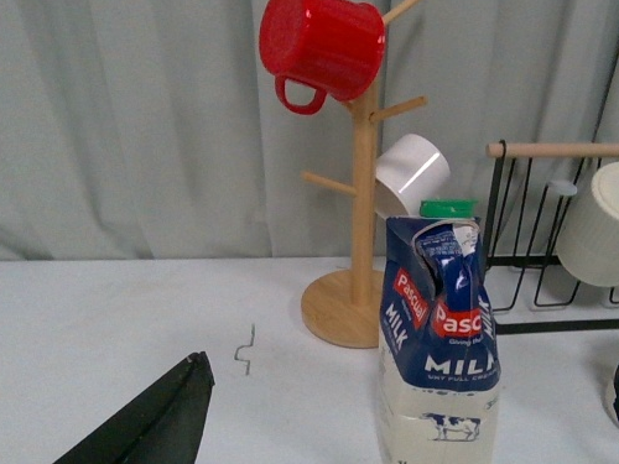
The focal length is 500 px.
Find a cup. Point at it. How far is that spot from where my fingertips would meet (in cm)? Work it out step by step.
Where the fingertips would meet: at (402, 358), depth ~ 10.2 cm
Cup: at (322, 41), depth ~ 33.4 cm
Ahead = object depth - fingertip depth = 33.4 - 10.2 = 23.2 cm
Right of the fingertips ~ -3.4 cm
Down from the fingertips ~ -16.6 cm
Straight-line distance = sqrt(ahead**2 + right**2 + down**2) = sqrt(23.2**2 + (-3.4)**2 + (-16.6)**2) = 28.7 cm
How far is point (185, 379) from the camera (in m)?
0.087
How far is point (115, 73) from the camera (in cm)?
45.0
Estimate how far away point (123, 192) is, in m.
0.538
